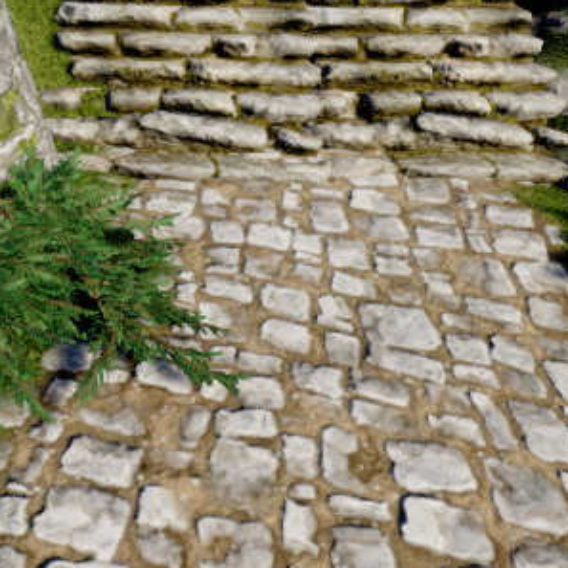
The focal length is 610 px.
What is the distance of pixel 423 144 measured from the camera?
5.87m

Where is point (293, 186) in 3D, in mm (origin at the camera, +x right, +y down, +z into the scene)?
(54, -861, 5331)

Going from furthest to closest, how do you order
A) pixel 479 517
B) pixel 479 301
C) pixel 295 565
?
pixel 479 301 → pixel 479 517 → pixel 295 565

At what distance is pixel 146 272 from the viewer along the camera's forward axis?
13.3 feet

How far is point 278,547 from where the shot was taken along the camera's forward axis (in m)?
3.00

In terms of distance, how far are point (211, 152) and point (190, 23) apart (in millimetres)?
1521

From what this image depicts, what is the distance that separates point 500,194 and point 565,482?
2.72 m

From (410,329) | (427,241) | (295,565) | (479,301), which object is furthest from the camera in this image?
(427,241)

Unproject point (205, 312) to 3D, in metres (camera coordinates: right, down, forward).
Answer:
(-0.54, 0.18, 4.11)

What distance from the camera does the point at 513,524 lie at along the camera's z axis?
3.42 meters

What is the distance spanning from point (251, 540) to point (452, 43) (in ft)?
17.4

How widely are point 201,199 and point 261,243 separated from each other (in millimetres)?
701

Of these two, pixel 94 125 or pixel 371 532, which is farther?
pixel 94 125

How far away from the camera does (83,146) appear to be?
205 inches

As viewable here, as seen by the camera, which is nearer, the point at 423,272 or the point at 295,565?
the point at 295,565

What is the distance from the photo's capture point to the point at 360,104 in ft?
19.7

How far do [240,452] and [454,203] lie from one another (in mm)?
3145

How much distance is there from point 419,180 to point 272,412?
2.91m

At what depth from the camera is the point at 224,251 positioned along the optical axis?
15.2 feet

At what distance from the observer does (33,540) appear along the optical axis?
2.71 m

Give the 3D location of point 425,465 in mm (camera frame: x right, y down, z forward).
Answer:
(696, 925, 3582)

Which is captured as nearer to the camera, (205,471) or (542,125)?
(205,471)

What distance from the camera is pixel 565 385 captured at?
4.33 meters
